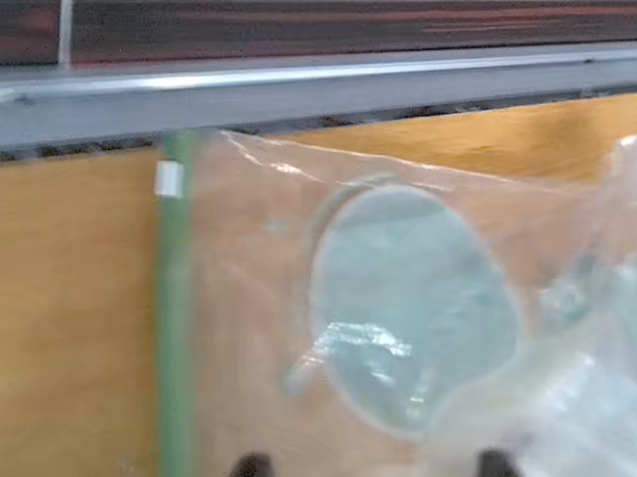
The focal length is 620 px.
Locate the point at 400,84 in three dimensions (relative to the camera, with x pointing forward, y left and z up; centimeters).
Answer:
(35.9, -5.1, 8.8)

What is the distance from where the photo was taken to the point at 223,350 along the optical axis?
264mm

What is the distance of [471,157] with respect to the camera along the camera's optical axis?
13.89 inches

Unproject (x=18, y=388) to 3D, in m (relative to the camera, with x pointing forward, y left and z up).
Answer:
(0.239, 0.106, -0.048)

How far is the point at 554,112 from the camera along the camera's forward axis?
392 millimetres

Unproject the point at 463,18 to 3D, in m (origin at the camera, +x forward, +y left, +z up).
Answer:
(0.344, -0.086, 0.122)

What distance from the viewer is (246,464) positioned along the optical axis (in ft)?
0.30

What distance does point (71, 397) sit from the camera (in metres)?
0.24

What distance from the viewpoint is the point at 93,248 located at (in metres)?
0.26

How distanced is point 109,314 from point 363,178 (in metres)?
0.13

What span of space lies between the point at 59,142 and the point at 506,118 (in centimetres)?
25.3

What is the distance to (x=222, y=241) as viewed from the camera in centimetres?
28.2

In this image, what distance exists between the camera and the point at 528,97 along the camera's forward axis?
399 millimetres

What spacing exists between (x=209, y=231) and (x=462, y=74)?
0.650 ft

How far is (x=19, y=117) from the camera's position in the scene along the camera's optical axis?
0.897ft

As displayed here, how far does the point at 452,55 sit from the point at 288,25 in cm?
13.4
